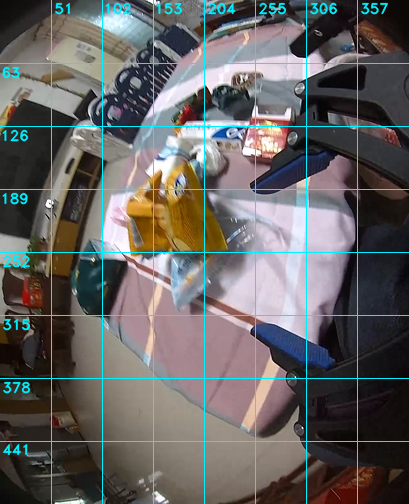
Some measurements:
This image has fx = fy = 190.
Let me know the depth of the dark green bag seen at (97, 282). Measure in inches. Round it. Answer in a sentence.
The camera sees the dark green bag seen at (97, 282) at a depth of 14 inches.
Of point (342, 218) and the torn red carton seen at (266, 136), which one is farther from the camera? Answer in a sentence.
Out of the torn red carton seen at (266, 136) and point (342, 218), the one further from the camera is the torn red carton seen at (266, 136).
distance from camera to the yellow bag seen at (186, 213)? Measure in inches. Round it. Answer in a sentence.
In this image, the depth of the yellow bag seen at (186, 213) is roughly 8 inches.
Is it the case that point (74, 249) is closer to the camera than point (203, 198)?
no
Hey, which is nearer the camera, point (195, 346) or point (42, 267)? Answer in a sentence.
Point (195, 346) and point (42, 267) differ in depth, and the closer of them is point (195, 346).
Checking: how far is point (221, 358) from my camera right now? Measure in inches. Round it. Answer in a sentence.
Along the camera's viewing axis, point (221, 358) is 9 inches out.
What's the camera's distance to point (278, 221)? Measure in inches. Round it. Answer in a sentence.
The estimated depth of point (278, 221) from the camera is 8 inches.
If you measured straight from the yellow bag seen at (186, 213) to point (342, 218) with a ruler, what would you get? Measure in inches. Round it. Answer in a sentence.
The segment joining the yellow bag seen at (186, 213) and point (342, 218) has a length of 7 inches.
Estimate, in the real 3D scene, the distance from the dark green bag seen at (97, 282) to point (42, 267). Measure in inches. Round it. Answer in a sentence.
The distance of the dark green bag seen at (97, 282) from point (42, 267) is about 83 inches.
